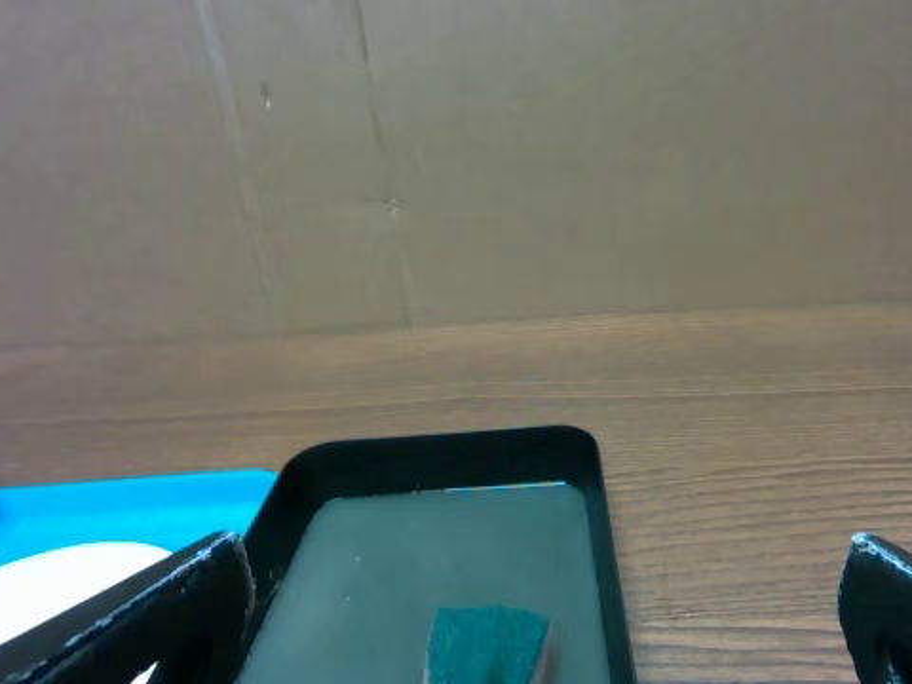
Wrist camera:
Question: Measure the sideways offset of the green scouring sponge from the jaws. I need it in cm.
Answer: 2.5 cm to the left

Question: What's the along-axis gap between the gripper tips and the green scouring sponge, in cm?
Answer: 11.2 cm

Question: In the wrist camera's image, what's the vertical gap between the green scouring sponge and the gripper's pointing direction, in cm?
Answer: 15.2 cm down

